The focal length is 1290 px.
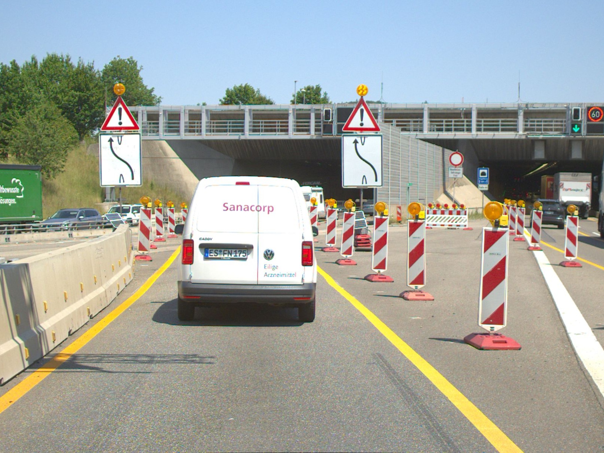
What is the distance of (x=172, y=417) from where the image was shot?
29.6 ft

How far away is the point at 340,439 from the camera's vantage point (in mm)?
8267

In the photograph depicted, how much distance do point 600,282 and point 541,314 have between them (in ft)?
26.8

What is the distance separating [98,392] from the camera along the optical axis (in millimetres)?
10238

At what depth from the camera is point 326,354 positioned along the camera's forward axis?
1294cm

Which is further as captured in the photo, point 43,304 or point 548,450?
point 43,304

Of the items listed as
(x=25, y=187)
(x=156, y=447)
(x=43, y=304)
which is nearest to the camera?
(x=156, y=447)

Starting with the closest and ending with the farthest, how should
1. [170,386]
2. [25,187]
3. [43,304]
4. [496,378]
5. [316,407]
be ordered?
1. [316,407]
2. [170,386]
3. [496,378]
4. [43,304]
5. [25,187]

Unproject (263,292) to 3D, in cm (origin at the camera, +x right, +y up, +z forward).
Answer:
(-45, -78, 1529)

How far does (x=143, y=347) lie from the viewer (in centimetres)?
1324

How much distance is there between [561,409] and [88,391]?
3.71 metres

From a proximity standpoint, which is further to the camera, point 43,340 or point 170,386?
point 43,340

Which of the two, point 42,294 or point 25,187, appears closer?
point 42,294

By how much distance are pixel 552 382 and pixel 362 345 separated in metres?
3.18

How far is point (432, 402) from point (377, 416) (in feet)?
2.63

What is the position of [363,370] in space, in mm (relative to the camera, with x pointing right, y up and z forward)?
(566, -1310, 11838)

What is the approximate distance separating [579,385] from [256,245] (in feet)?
17.6

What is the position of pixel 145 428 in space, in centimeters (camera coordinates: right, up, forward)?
(-104, -133, 857)

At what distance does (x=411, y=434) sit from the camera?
8603 millimetres

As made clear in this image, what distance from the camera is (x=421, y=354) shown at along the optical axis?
13.1 meters

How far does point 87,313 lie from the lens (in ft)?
48.7

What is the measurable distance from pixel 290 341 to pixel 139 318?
324 cm

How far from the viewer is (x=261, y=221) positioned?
15.4 m
